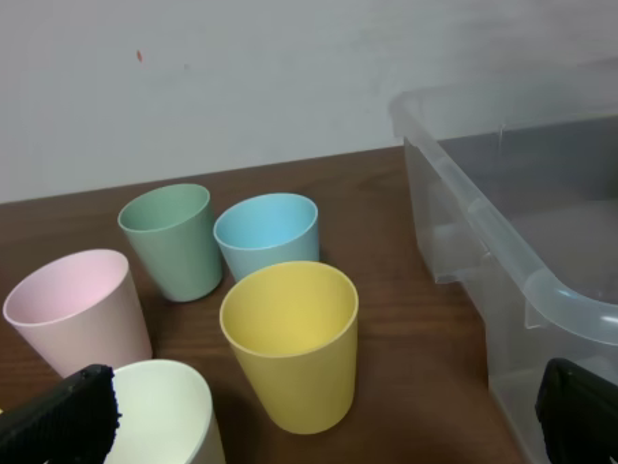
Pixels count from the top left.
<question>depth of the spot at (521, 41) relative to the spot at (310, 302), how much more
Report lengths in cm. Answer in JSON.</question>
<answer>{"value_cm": 23.6}</answer>
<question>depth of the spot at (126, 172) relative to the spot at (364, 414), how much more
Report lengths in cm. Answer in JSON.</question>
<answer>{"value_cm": 34.2}</answer>
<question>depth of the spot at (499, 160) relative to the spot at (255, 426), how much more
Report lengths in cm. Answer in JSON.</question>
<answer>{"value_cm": 10.5}</answer>
